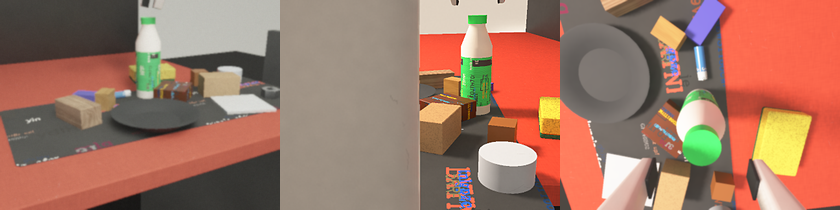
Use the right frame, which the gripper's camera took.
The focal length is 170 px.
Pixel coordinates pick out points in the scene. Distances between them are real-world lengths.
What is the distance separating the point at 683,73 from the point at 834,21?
244 millimetres

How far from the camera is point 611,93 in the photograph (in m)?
0.283

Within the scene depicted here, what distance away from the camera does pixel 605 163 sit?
0.315 meters

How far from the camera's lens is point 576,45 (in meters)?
0.259

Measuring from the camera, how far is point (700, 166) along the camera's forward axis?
31.7cm

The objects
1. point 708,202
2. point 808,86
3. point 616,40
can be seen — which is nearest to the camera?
point 616,40

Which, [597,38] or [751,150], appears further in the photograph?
[751,150]

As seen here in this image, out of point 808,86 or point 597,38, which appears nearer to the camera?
point 597,38

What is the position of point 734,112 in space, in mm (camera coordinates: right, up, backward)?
(58, -13, -298)

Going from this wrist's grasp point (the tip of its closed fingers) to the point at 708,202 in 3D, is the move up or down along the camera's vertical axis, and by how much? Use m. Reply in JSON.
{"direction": "down", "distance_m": 0.145}

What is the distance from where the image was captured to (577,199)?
0.333 m

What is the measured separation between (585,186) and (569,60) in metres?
0.230

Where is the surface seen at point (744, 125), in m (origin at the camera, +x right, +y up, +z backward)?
(0.077, -0.036, -0.303)

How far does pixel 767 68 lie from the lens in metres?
0.282

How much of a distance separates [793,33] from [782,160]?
202 mm

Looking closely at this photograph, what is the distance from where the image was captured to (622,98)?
284 mm

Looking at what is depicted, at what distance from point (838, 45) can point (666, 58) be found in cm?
27.1

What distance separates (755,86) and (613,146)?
26.6 centimetres

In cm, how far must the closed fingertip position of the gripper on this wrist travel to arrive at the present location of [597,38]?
25.0

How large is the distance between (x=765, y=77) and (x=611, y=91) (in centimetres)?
25.0

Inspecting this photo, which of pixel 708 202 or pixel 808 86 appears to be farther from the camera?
pixel 708 202

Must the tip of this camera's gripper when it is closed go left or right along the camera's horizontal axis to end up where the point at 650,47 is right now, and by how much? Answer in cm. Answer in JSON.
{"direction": "left", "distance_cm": 7.8}

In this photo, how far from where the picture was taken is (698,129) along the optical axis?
5.27 inches

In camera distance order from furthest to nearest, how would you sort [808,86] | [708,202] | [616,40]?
[708,202], [808,86], [616,40]

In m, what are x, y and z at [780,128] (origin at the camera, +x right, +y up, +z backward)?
(0.124, -0.037, -0.271)

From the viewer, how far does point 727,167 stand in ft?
1.044

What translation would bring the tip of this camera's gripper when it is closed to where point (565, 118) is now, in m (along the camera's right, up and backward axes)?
(-0.231, 0.019, -0.180)
